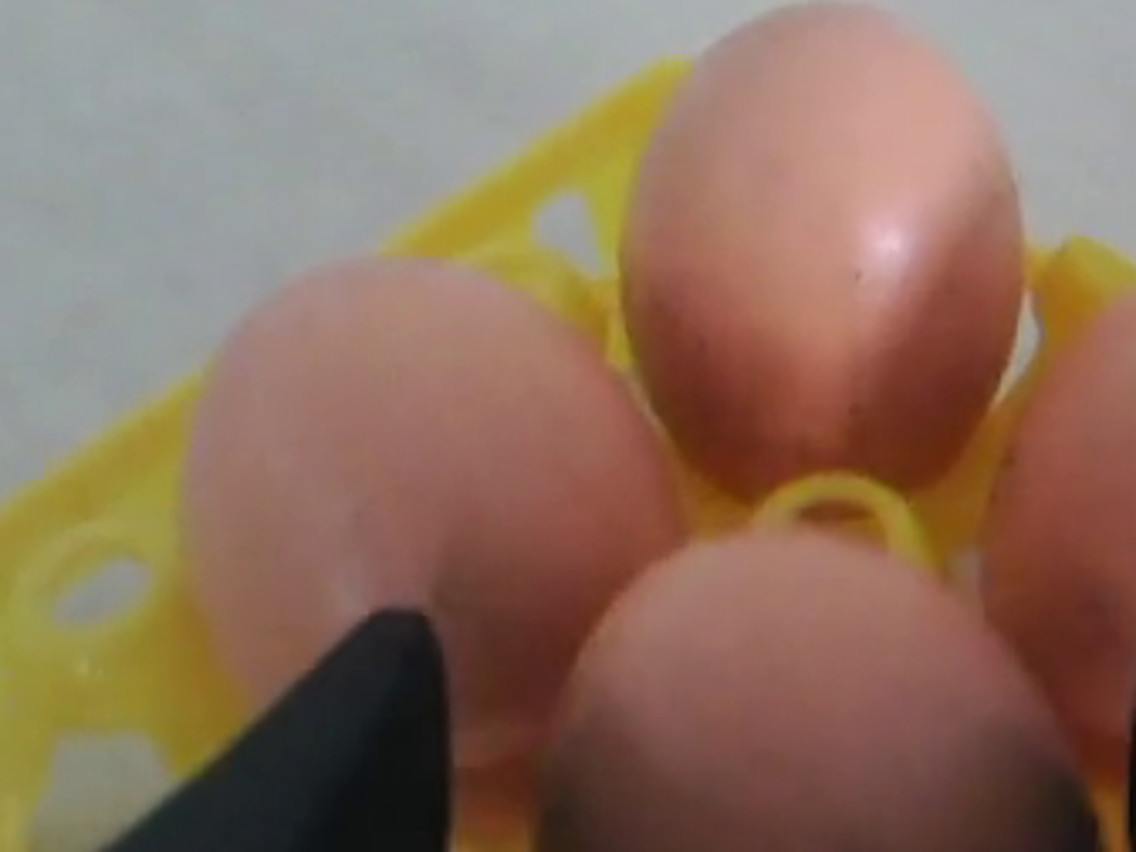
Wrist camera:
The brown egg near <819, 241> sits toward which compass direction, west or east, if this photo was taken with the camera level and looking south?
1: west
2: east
1
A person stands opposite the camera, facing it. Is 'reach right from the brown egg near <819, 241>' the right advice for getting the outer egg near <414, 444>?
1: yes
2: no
1
